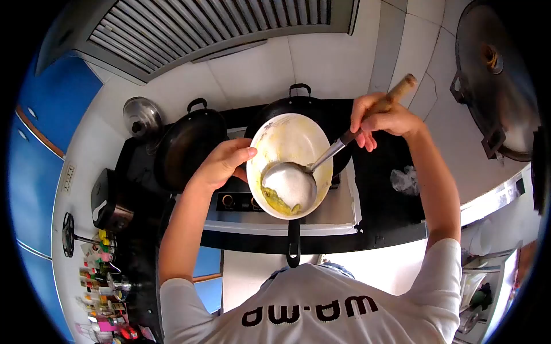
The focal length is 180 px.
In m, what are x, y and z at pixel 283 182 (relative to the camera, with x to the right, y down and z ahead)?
(0.010, 0.021, 0.334)

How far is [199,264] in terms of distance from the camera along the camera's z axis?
113.9 cm

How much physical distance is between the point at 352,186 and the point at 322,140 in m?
0.281

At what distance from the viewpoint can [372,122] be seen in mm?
203

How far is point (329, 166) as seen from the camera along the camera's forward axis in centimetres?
37.8

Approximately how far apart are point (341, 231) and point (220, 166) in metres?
0.439

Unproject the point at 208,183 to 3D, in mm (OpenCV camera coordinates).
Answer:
(-116, 20, 278)

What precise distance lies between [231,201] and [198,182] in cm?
33.8

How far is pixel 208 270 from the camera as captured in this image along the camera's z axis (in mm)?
1147

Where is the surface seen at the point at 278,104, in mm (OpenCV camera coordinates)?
(0, -228, 574)

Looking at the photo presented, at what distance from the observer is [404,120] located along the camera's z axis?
0.645ft

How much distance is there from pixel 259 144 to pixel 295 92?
45.2cm

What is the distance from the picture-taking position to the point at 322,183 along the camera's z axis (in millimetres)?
379

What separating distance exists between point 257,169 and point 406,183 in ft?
1.717

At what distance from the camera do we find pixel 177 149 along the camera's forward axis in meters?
0.577

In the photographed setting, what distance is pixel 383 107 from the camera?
0.649 feet

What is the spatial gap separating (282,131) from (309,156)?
3.28 inches

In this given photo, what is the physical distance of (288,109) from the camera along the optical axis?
58.3 cm
